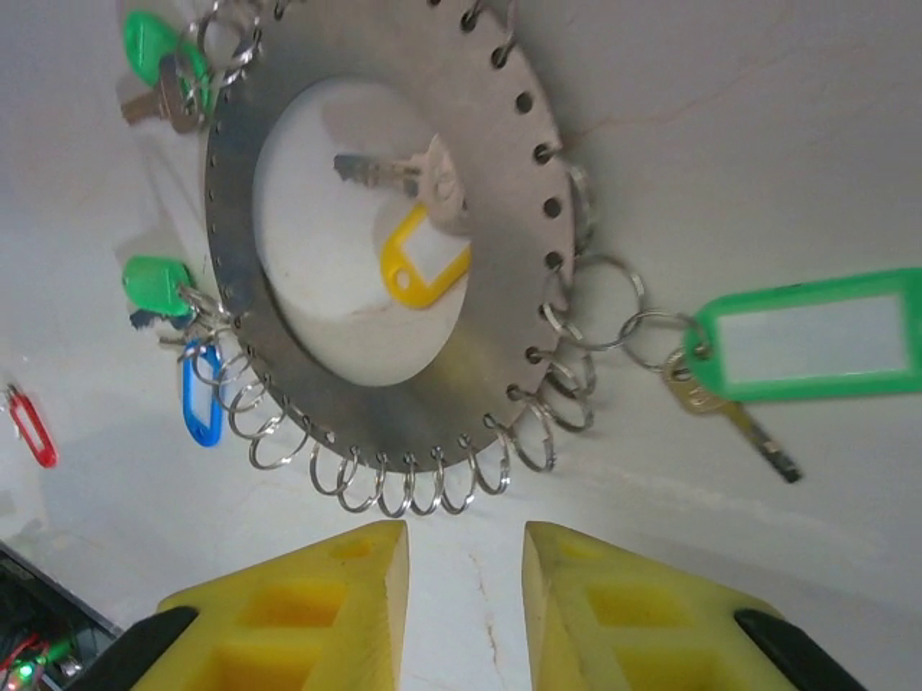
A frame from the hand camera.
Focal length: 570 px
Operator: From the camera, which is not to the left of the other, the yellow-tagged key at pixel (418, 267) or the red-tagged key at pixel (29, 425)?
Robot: the yellow-tagged key
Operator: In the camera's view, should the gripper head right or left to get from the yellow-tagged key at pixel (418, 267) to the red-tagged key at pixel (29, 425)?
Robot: left
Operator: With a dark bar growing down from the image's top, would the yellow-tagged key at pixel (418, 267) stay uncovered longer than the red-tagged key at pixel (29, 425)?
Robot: no
